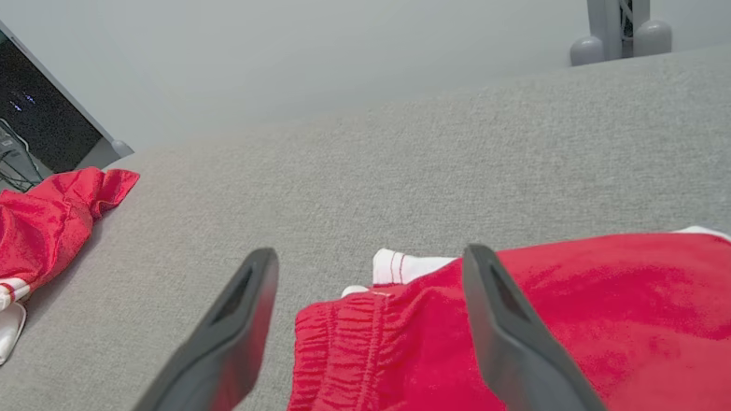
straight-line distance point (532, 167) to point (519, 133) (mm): 38
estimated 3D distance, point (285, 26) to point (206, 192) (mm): 376
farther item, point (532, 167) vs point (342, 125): point (342, 125)
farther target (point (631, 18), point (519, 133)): point (631, 18)
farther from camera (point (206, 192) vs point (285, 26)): point (285, 26)
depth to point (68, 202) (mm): 426
